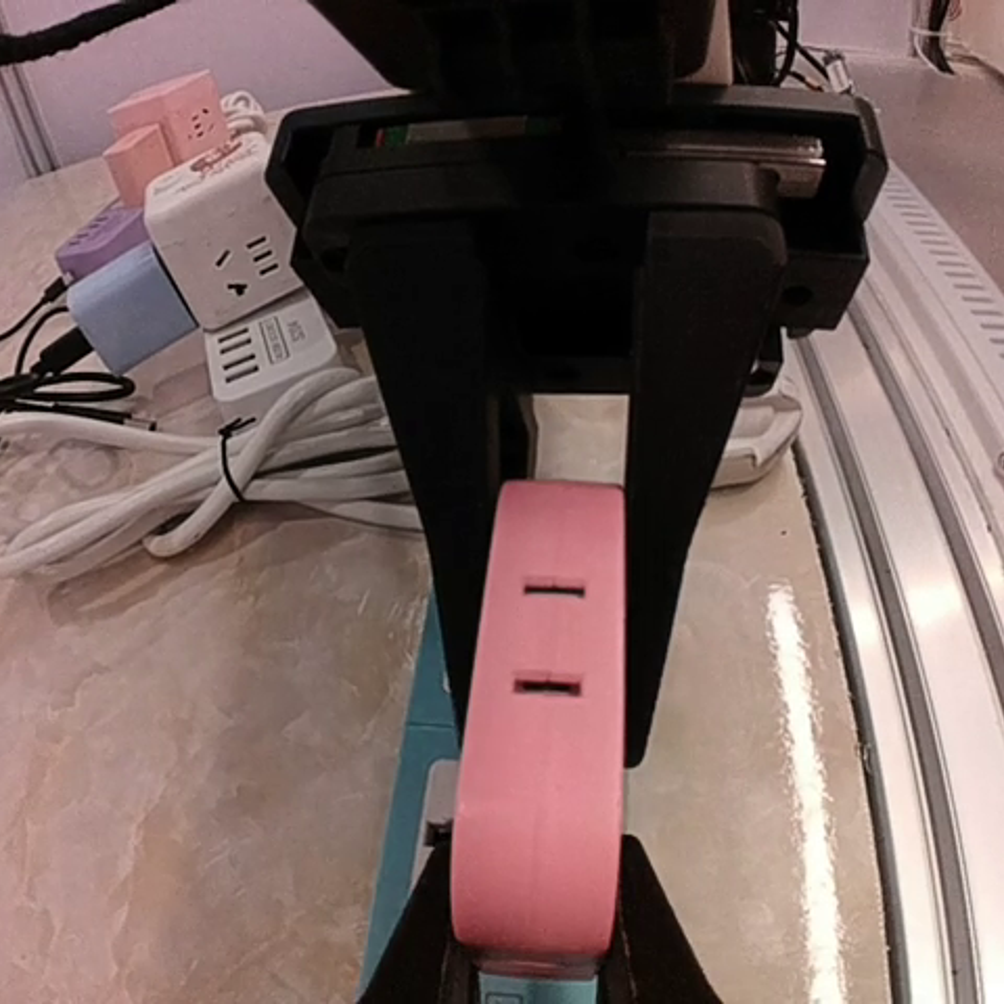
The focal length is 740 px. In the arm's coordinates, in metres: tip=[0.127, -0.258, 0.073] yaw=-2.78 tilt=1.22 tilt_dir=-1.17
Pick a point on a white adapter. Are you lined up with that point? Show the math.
White adapter: pixel (218, 229)
Going straight down, the gripper lands at: (530, 869)
Error right in the image ≈ -0.108 m
Error up in the image ≈ 0.216 m
Image right, in the arm's axes = (cos(yaw), sin(yaw)) = (cos(-2.78), sin(-2.78)) = (-0.935, -0.354)
Image up, in the arm's axes = (-sin(yaw), cos(yaw)) = (0.354, -0.935)
Move = error right × image right + error up × image up = -0.108 × (-0.935, -0.354) + 0.216 × (0.354, -0.935) = (0.177, -0.164) m
Target = tip + move = (0.127, -0.258) + (0.177, -0.164) = (0.304, -0.422) m
Length of the move = √(0.177² + (-0.164)²) = 0.241 m
Lined up (within 0.02 m)? 0.241 ≥ 0.02, so no
